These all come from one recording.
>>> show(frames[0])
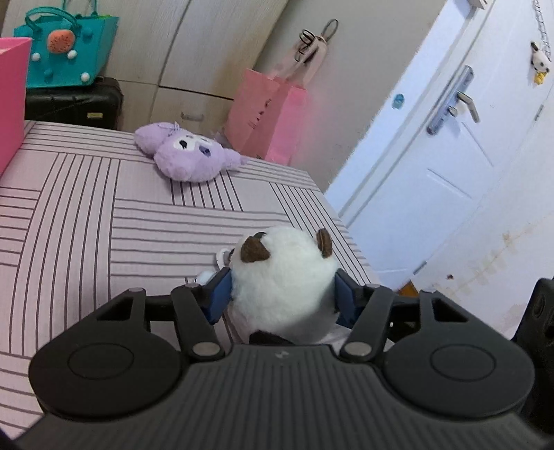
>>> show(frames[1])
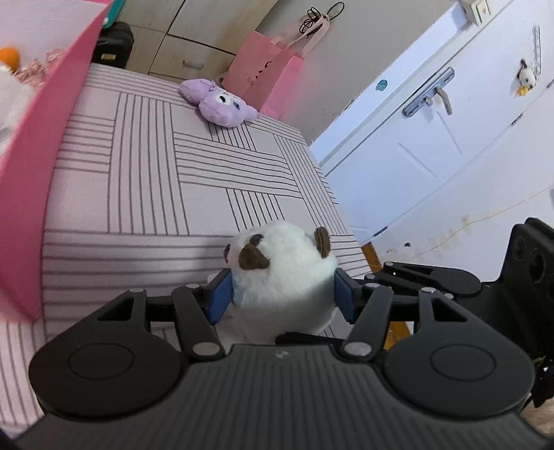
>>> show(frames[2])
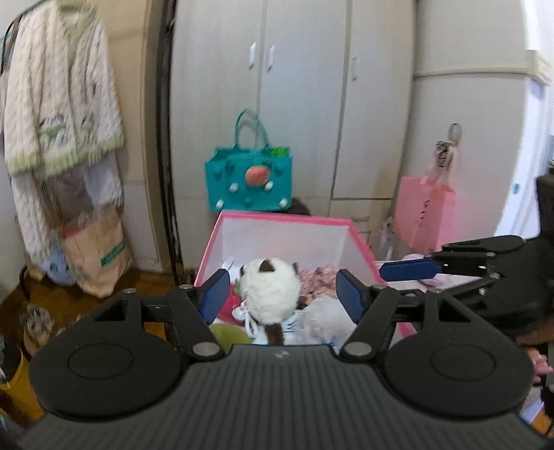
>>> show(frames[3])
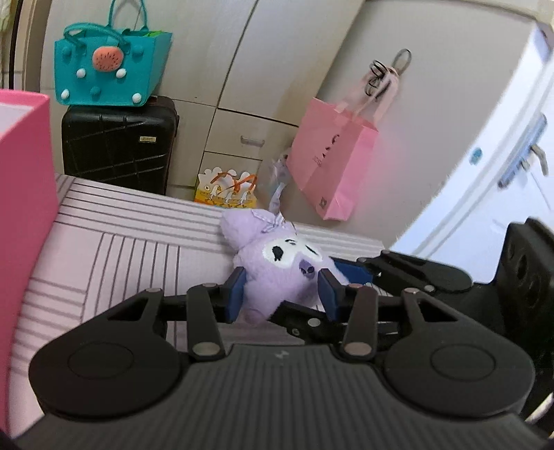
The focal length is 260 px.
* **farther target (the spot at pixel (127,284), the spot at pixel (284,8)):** spot at pixel (284,8)
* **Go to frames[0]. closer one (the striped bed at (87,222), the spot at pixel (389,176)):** striped bed at (87,222)
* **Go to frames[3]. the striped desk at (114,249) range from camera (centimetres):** 18.0
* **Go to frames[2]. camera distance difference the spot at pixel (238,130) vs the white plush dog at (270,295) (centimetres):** 67.1
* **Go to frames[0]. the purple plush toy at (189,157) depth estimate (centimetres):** 21.9
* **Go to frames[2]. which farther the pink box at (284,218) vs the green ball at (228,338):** pink box
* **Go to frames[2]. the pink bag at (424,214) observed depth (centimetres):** 87.5
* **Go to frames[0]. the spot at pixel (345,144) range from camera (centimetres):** 55.6
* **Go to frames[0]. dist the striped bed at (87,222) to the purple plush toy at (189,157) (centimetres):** 10.7
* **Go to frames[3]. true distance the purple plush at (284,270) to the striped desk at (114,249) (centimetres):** 14.2
